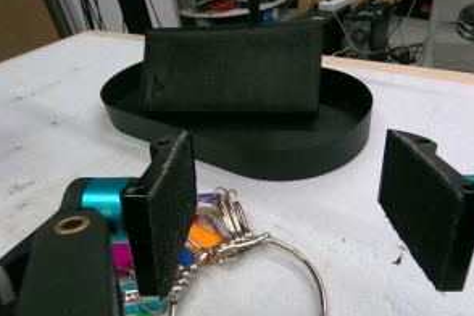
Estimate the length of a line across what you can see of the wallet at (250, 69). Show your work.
Actual span ~ 18.3 cm
Endpoints: (144, 69), (320, 69)
Apparent span = 320 - 144 = 176 px
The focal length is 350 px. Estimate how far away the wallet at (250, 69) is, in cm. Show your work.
Depth = focal length * actual span / apparent span = 350 * 18.3 / 176 = 36.4 cm
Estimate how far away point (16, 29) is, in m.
1.665
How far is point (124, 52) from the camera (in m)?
0.574
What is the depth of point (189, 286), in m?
0.206
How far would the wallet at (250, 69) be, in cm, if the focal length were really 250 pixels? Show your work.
Depth = focal length * actual span / apparent span = 250 * 18.3 / 176 = 26.0 cm
